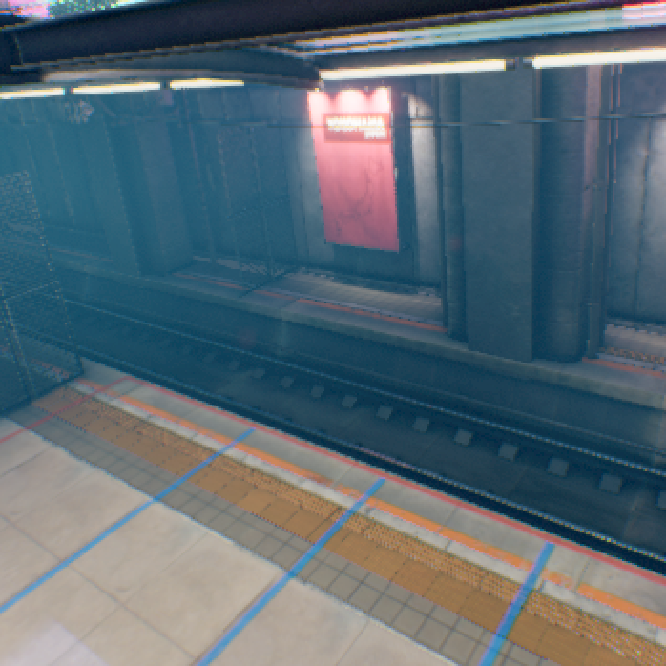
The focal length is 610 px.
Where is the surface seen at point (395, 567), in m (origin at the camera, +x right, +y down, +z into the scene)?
(0.90, 3.19, 8.68)

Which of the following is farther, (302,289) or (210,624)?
(302,289)

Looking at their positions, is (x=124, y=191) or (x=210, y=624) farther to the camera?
(x=124, y=191)

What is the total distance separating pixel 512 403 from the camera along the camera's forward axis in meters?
13.6

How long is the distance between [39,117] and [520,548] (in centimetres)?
2656

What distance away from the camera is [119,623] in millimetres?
8456

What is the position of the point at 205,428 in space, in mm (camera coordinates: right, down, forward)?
(-2481, 1823, 12421)

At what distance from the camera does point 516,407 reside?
1355 centimetres

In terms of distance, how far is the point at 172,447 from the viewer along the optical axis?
11931 millimetres

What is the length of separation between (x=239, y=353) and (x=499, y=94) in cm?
996

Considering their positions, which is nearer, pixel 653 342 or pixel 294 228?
pixel 653 342

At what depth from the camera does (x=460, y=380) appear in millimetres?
14370

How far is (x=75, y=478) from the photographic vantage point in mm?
11404

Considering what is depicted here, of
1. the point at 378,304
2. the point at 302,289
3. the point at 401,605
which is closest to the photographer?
the point at 401,605

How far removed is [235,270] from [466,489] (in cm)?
1242

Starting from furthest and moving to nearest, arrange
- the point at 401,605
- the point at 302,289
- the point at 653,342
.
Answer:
the point at 302,289
the point at 653,342
the point at 401,605

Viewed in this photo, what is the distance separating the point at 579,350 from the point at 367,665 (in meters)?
8.43

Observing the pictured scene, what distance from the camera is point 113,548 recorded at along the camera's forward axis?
9690 millimetres

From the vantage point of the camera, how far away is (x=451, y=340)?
47.8 ft

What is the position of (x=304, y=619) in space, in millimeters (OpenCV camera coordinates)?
(-331, 3591, 8118)

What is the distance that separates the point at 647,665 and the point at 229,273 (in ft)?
54.0

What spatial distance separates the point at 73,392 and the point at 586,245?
11.8 meters

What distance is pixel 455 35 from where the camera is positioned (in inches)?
456
